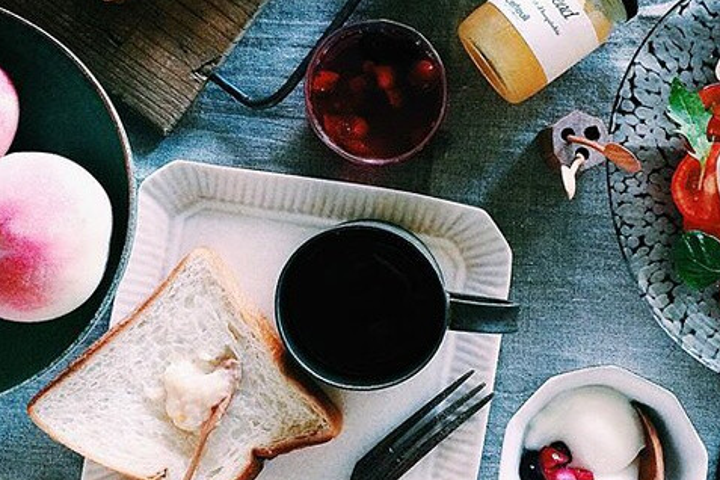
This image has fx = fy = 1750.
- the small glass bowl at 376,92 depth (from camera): 86.8 centimetres.
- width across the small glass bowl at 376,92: 7.0 centimetres.
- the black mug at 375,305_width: 7.9 centimetres.
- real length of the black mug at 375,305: 11.6 centimetres.
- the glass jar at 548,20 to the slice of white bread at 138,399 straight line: 27.3 centimetres.
